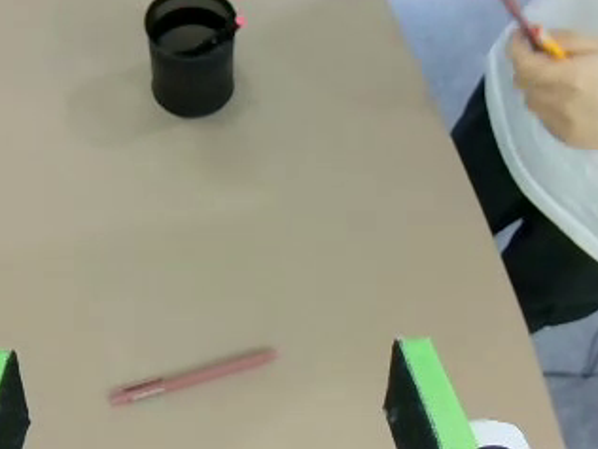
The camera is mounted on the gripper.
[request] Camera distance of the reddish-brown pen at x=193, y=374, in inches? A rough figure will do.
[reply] 22 inches.
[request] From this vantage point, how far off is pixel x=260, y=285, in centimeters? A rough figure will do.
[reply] 60 centimeters.
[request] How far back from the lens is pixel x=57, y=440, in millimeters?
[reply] 522 millimeters.
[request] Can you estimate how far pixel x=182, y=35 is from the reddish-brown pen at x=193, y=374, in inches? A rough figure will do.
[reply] 12 inches.
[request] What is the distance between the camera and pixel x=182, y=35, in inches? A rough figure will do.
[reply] 24 inches.
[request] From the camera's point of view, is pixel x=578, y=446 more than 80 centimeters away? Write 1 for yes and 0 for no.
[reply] 1
